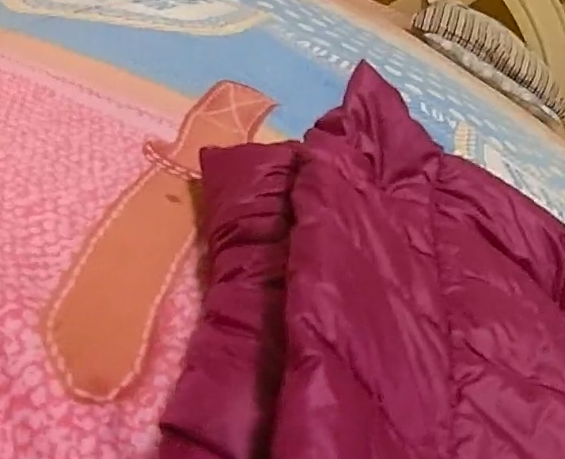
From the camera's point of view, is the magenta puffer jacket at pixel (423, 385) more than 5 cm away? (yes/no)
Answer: yes
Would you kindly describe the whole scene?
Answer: A shiny, quilted magenta garment lies on a colourful printed fabric surface. The fabric has pink and blue areas and a brown strap-like design with pale stitch marks. A striped, ribbed-looking item sits near the top right corner.
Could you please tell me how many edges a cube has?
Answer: Twelve edges
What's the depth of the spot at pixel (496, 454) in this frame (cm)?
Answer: 11.0
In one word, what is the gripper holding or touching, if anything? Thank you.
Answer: Nothing
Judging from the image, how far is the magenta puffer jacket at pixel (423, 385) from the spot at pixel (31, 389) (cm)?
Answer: 10.0
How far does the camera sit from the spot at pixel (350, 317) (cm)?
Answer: 11.2
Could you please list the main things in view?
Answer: Puffy garment, printed bedding-like fabric, striped fabric item
